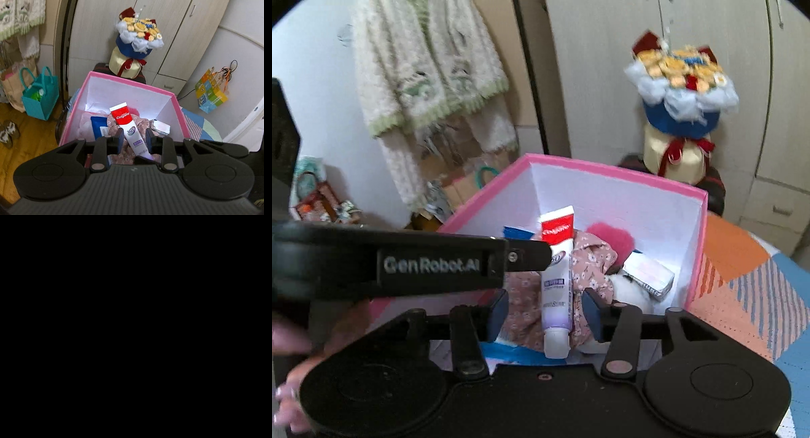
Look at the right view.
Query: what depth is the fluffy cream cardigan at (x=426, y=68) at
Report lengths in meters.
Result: It's roughly 0.615 meters from the lens.
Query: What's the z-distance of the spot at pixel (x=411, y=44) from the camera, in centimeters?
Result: About 53.8 centimeters from the camera.
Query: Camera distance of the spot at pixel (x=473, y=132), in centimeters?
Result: The camera is 101.5 centimeters from the spot at pixel (x=473, y=132).
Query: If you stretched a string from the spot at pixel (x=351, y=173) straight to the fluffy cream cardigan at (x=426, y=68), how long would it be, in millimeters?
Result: About 795 millimeters apart.
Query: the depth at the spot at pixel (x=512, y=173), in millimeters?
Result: It's roughly 271 millimeters from the lens.
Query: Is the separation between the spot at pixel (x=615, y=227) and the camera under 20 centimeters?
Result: No
